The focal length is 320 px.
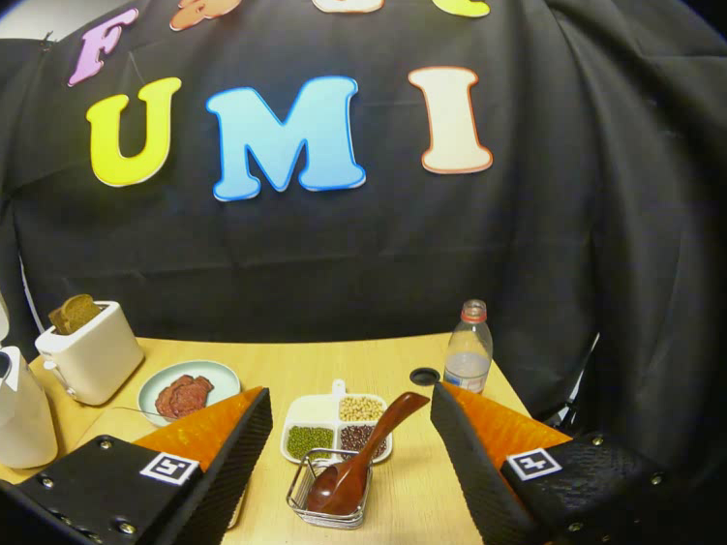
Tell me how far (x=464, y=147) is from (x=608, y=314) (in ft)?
1.842

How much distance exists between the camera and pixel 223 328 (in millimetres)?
737

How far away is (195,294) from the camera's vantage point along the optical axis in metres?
0.702

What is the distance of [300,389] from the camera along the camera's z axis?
0.507 metres

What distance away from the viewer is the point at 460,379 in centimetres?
36.0

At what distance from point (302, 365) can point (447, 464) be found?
0.354 m

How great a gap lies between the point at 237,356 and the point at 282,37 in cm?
85.6

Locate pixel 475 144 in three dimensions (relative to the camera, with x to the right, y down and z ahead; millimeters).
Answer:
(262, -328, 626)

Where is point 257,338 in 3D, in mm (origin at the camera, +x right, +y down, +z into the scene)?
(-272, 195, 752)

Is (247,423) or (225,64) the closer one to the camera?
(247,423)

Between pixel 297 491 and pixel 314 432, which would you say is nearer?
pixel 297 491

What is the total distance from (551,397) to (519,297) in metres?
0.373

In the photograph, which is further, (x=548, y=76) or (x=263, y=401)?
(x=548, y=76)

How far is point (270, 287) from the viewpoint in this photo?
713 mm

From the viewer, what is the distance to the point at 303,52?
540 millimetres

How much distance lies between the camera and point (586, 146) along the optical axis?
551 mm

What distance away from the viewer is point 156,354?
59.8cm

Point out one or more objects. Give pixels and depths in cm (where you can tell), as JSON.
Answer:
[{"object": "dark wooden spoon", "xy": [357, 466], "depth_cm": 24.8}, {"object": "wooden table", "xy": [406, 526]}, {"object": "white toaster", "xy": [91, 356]}, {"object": "small wire chopstick holder", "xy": [331, 520]}, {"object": "water bottle", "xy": [469, 356]}]
